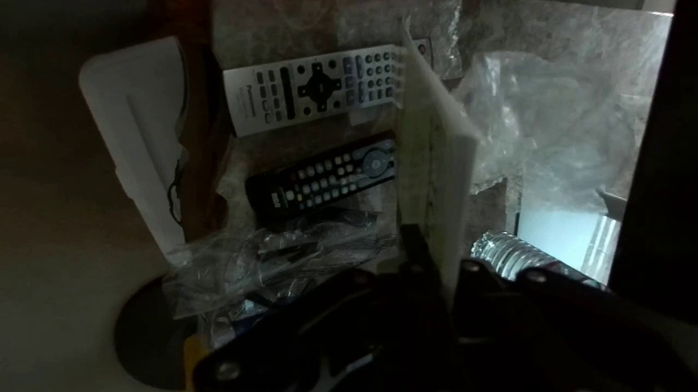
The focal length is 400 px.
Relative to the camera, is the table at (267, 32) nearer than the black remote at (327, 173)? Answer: Yep
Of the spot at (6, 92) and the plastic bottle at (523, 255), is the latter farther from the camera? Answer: Nope
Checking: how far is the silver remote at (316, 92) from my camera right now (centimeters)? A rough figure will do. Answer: From the lens, the silver remote at (316, 92) is about 32 centimeters away.
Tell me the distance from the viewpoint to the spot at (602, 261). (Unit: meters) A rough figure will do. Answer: From the lens, the spot at (602, 261) is about 0.58 meters away.
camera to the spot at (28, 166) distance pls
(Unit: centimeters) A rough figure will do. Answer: The range from the camera to the spot at (28, 166) is 72 centimeters.
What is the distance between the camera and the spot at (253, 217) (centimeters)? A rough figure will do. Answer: The spot at (253, 217) lies at roughly 36 centimeters from the camera.
